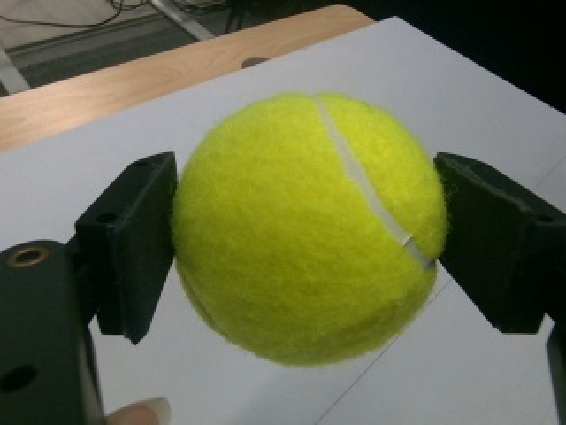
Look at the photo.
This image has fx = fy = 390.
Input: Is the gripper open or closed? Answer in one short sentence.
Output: The gripper's jaws are partly open, closed around the ball between them.
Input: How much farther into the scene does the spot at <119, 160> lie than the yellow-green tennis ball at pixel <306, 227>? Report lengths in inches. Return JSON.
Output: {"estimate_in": 9.3}
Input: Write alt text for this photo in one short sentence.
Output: A black gripper holds a fuzzy tennis ball above a table covered with white sheets.
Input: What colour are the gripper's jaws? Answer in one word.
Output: Black
